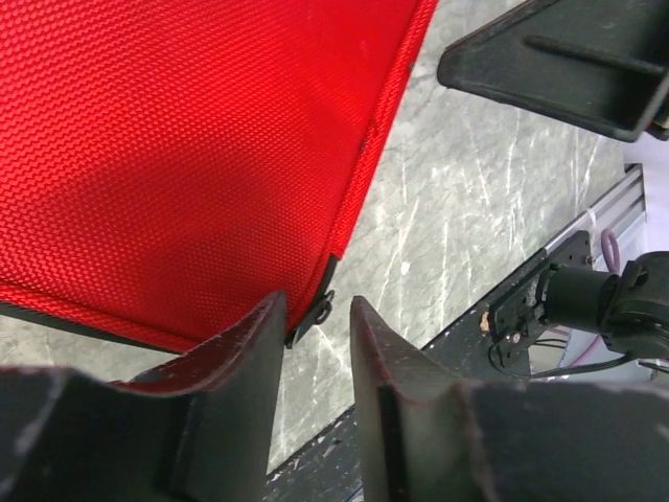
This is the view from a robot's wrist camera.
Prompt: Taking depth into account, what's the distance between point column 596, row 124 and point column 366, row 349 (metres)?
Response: 0.129 metres

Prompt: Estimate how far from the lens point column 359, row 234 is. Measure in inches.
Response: 11.4 inches

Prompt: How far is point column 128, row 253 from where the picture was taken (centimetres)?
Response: 11.6 centimetres

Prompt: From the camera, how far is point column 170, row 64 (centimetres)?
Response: 11.4 centimetres

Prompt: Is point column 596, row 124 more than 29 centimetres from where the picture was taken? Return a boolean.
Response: False

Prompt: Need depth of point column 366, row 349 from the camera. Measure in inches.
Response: 3.7 inches

